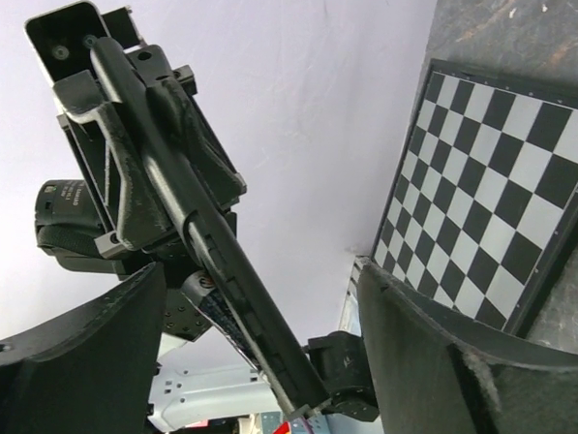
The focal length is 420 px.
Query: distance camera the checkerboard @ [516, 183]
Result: About 38.4 cm
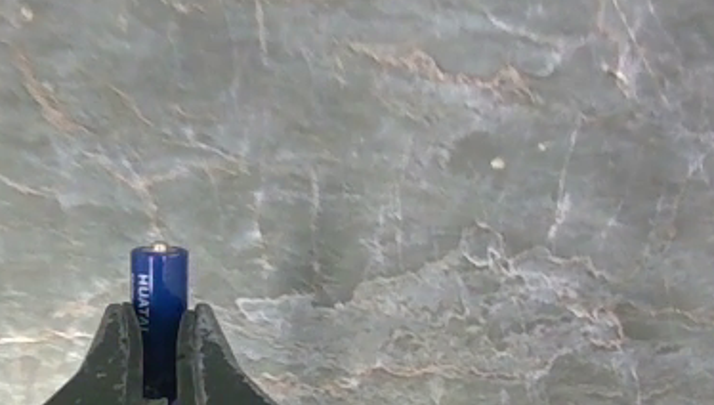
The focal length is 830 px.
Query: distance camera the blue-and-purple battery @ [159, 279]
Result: About 13.8 cm
